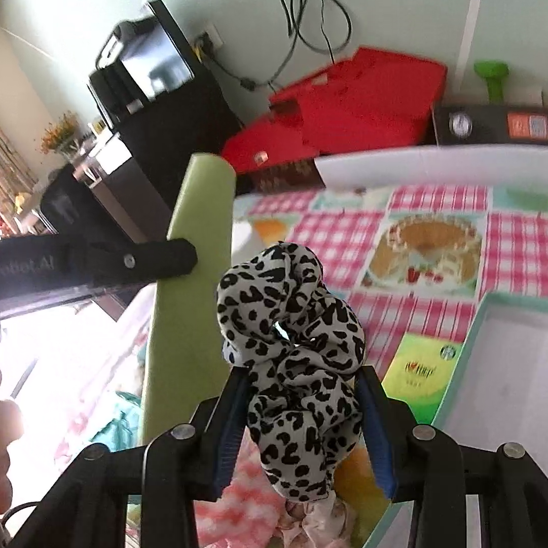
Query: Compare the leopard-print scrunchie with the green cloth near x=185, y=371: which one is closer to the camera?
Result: The nearer one is the leopard-print scrunchie.
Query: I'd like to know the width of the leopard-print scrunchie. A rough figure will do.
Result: 4cm wide.
